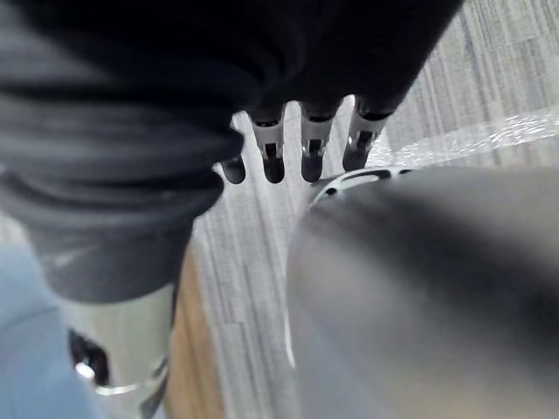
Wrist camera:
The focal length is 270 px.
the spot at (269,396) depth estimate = 69.6 centimetres
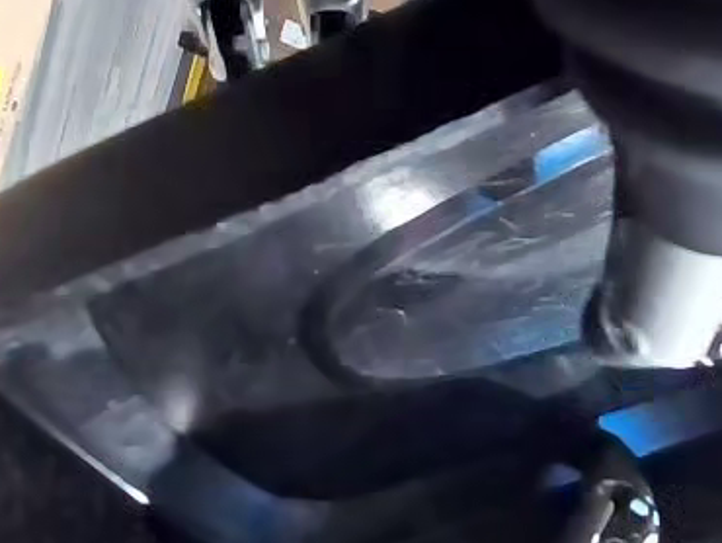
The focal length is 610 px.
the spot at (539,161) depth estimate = 14.7 centimetres
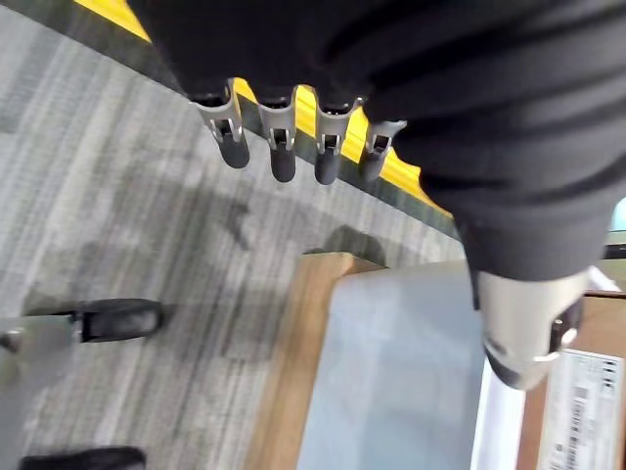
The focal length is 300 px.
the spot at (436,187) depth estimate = 6.7 centimetres
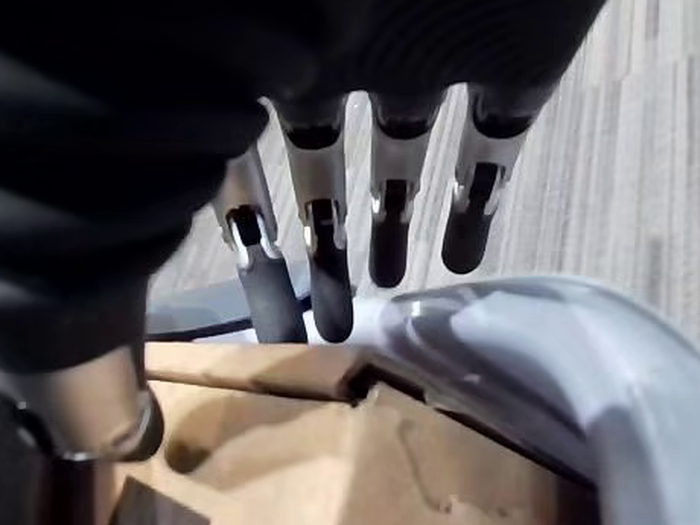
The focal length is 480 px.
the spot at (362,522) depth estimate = 8.1 centimetres
